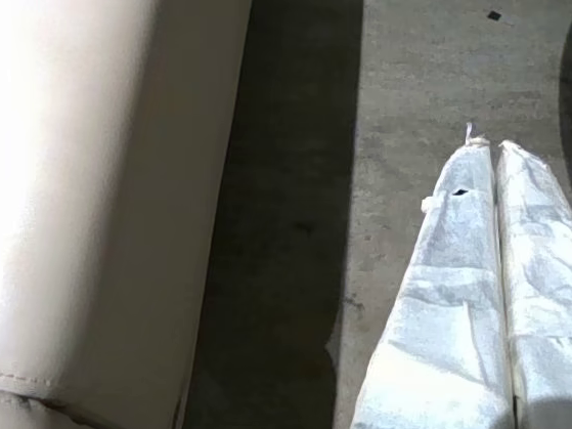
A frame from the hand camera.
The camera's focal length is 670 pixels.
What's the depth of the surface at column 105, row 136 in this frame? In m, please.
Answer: about 0.358 m
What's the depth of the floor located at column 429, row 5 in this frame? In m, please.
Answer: about 0.943 m
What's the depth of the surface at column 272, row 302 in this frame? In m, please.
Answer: about 0.750 m
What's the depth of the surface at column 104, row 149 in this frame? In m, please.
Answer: about 0.356 m
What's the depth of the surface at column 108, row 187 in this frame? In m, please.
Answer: about 0.353 m
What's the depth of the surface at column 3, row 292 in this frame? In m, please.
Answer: about 0.320 m
